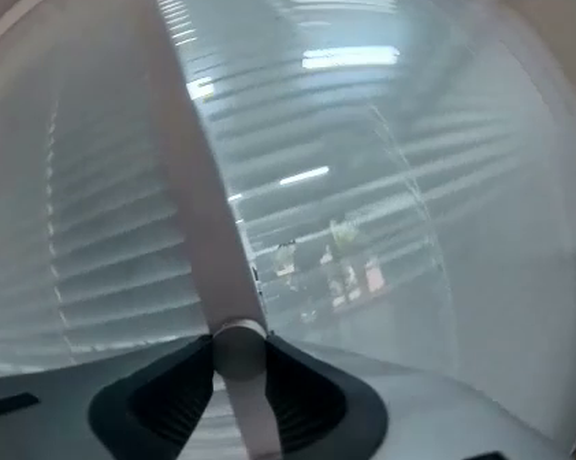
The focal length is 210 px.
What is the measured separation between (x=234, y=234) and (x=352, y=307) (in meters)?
0.10

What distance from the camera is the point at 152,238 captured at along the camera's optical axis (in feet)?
0.44

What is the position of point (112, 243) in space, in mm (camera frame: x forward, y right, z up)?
(128, -139, -9)

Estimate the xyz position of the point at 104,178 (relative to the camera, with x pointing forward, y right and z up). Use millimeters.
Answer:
(135, -159, 49)

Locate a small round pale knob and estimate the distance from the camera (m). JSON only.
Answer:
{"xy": [238, 341], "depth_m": 0.102}

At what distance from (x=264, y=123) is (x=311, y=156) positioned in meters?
0.05

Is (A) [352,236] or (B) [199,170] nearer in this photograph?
(B) [199,170]

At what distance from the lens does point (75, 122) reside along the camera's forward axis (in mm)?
139

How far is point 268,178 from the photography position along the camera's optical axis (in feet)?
0.50

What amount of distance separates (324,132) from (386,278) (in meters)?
0.12

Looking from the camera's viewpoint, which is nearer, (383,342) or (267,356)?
(267,356)

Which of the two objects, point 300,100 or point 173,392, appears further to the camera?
point 300,100

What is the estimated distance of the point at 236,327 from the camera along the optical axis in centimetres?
10.2

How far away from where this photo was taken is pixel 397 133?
18.2 centimetres

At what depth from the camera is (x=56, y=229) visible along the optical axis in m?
0.12

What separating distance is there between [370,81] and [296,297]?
0.719 feet

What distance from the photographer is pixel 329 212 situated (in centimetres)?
15.6

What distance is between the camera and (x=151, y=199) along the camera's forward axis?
138 mm
